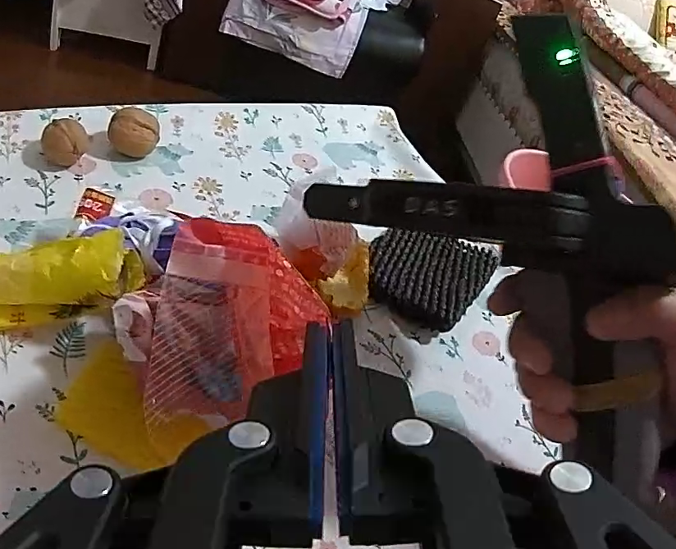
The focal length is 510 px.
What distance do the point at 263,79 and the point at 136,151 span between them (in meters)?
1.158

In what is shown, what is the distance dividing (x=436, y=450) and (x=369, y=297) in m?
0.250

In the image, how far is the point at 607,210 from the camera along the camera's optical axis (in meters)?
0.162

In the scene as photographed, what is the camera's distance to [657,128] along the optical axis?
3.129ft

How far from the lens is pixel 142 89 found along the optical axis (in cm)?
133.5

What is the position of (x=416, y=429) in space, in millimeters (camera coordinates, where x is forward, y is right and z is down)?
(82, 13, 26)

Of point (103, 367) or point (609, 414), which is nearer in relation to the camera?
point (609, 414)

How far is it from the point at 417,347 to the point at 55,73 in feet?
4.748

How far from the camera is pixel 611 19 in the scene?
123.8 centimetres

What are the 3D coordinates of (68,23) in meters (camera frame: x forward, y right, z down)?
(1.289, -0.859, -0.768)

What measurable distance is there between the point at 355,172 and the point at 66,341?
28.1 centimetres

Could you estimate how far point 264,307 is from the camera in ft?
0.462

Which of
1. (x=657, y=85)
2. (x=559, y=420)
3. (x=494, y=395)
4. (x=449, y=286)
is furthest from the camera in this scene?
(x=657, y=85)

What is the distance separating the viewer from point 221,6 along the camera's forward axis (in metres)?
1.229

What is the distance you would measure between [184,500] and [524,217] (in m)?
0.144

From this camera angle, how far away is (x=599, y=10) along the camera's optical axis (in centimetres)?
127.0

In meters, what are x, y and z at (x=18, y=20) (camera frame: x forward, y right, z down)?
(1.407, -1.181, -0.892)

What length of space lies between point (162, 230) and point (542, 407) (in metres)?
0.195

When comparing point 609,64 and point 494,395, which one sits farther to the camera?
point 609,64

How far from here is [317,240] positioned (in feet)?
1.008

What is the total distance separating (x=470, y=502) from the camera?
6.6cm

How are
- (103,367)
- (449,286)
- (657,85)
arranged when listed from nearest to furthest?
(103,367) → (449,286) → (657,85)

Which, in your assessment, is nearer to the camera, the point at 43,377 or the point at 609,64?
the point at 43,377
